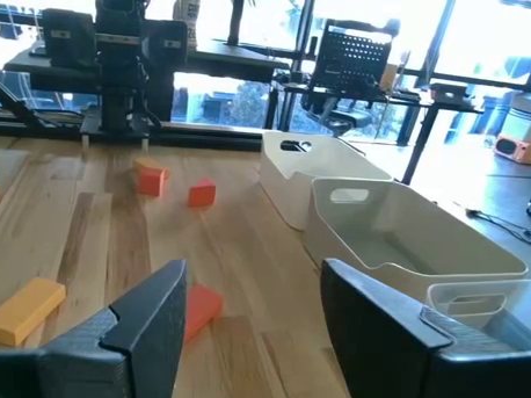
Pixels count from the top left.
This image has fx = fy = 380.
If a robot that mixes up left and right were told to grab the one on the right in this view, which of the yellow block at (x=8, y=325) or the red block at (x=204, y=299) would it grab?
1: the red block 2: the yellow block
-> 2: the yellow block
If a crop box centered on the yellow block at (x=8, y=325) were slid until it was centered on the red block at (x=204, y=299), would it slide left or right?
1: right 2: left
-> 1: right
